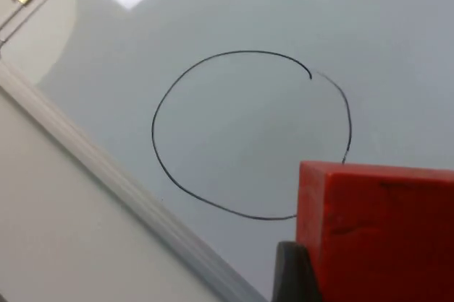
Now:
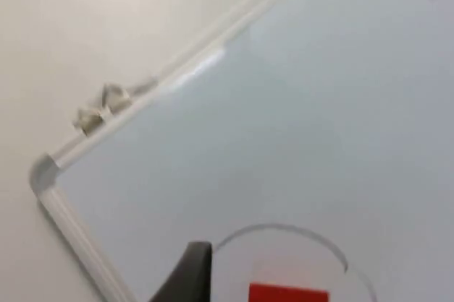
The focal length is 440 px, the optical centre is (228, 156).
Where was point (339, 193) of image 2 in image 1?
[290, 29]
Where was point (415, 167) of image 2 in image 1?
out of view
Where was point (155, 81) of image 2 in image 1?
out of view
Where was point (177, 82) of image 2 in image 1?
out of view
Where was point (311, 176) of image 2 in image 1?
[260, 18]
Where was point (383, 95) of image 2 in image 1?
out of view
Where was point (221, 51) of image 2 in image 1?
out of view
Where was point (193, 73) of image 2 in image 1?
out of view
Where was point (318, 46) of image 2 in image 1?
out of view
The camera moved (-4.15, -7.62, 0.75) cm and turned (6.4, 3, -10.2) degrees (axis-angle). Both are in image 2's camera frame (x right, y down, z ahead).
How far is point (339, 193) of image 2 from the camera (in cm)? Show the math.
In image 1: (290, 29)
Lens distortion: small
Corrected for the turn = (290, 29) rotated by (-6.4, -3, 10.2) degrees = (282, 92)
Parallax in y = 92 - 193 = -101 px
Pixels from centre = 92 - 156 = -64 px
Depth = (focal length * move down - pixels from centre * move ahead) / parallax = (440 * (-7.62) - (-64) * 0.75) / (-101) = (-3352.8 - (-48)) / (-101) = -3304.8 / (-101) = 32.7 cm
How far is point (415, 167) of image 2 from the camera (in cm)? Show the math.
In image 1: out of view, so can't triangulate
Depth ~ 33.2 cm
